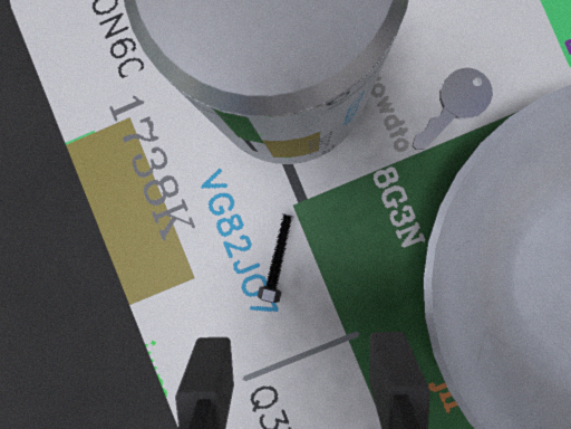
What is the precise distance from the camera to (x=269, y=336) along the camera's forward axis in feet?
0.73

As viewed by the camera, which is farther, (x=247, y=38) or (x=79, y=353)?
(x=79, y=353)

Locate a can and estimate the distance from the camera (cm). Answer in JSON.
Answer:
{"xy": [271, 65], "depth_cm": 11.4}

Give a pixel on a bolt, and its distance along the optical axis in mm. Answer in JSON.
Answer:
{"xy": [276, 264], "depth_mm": 217}

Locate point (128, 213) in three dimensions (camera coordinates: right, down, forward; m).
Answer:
(-0.076, 0.000, 0.228)

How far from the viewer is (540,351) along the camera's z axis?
21.2 centimetres

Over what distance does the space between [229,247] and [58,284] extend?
0.09 metres

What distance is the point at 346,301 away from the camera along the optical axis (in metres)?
0.22

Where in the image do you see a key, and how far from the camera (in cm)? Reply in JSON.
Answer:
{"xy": [457, 103], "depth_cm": 21.6}

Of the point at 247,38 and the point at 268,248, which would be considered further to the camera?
the point at 268,248

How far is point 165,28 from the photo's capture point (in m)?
0.12

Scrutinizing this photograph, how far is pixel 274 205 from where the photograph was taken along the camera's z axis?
22.4 centimetres

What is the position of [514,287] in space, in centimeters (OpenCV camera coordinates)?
(10.4, 3.3, 21.3)

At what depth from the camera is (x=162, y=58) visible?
0.12m

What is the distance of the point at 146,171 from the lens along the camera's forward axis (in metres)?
0.23

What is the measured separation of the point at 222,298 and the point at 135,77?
0.12 m

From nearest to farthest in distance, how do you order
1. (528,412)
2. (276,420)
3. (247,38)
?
(247,38)
(528,412)
(276,420)

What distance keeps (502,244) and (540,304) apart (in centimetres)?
3.2

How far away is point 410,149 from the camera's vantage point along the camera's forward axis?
220 mm

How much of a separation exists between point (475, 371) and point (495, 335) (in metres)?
0.02
